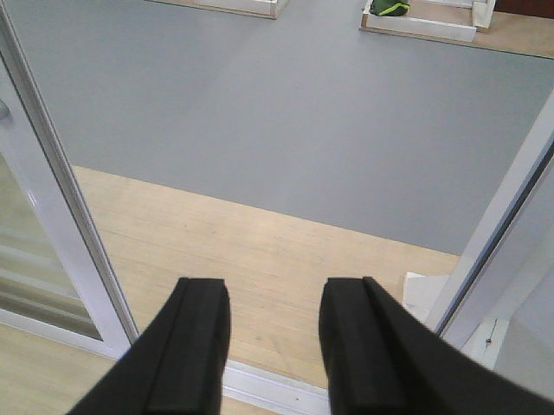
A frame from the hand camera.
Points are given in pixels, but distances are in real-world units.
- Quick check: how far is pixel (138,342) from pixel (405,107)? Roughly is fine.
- 2.0 m
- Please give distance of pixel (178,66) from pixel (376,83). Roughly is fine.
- 1.0 m
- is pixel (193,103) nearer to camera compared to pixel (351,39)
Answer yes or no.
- yes
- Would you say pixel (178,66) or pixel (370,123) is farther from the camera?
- pixel (178,66)
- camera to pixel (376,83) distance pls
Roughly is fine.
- 2.1 m
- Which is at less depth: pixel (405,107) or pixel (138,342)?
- pixel (138,342)
